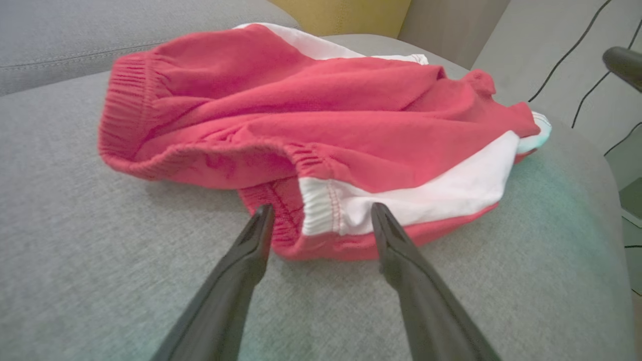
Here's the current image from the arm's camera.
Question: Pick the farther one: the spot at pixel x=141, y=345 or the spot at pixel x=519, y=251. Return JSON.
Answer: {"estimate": "spot at pixel x=519, y=251"}

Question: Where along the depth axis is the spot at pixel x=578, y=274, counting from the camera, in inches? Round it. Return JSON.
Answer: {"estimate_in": 6}

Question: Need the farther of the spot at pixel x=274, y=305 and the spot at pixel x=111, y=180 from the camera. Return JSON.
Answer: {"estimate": "spot at pixel x=111, y=180"}

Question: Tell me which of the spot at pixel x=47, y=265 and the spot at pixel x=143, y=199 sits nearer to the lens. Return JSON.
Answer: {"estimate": "spot at pixel x=47, y=265"}

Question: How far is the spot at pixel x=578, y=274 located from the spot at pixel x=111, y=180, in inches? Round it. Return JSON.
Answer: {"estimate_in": 11}

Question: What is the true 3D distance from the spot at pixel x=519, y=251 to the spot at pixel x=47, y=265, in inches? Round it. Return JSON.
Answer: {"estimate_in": 10}

